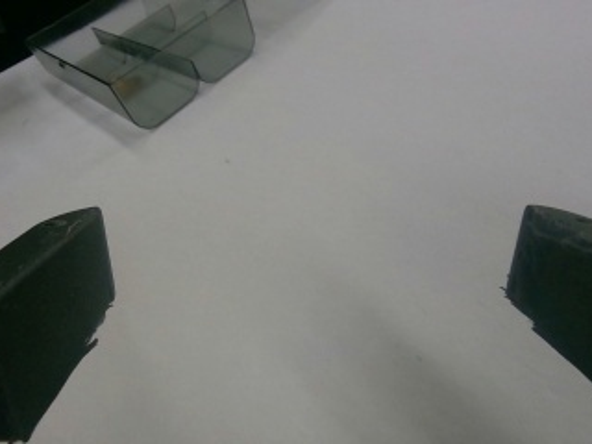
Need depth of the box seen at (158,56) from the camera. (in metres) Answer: about 0.268 metres
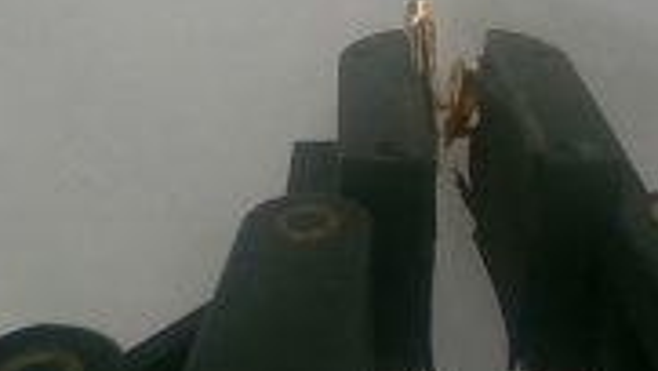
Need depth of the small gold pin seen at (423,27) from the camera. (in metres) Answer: about 0.100 metres
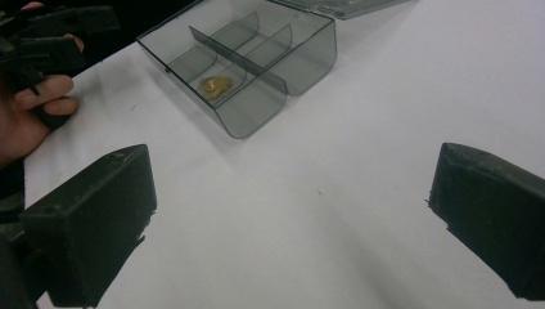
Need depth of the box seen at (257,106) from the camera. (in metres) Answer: about 0.220 metres
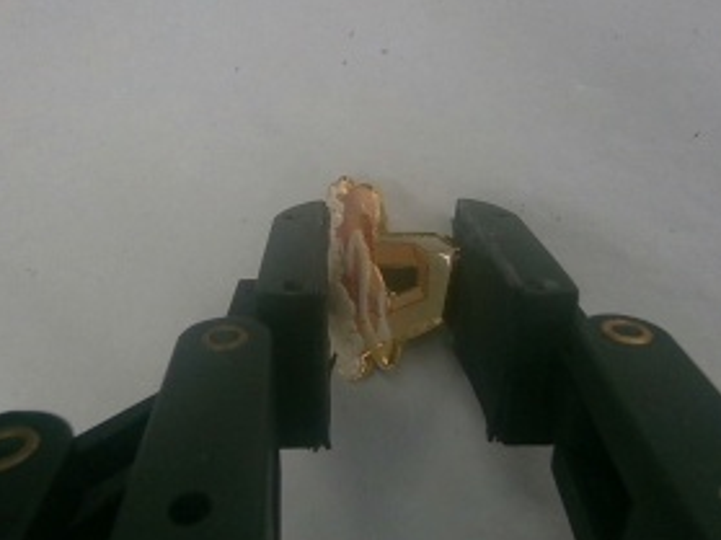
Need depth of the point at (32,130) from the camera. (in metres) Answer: about 0.130 metres
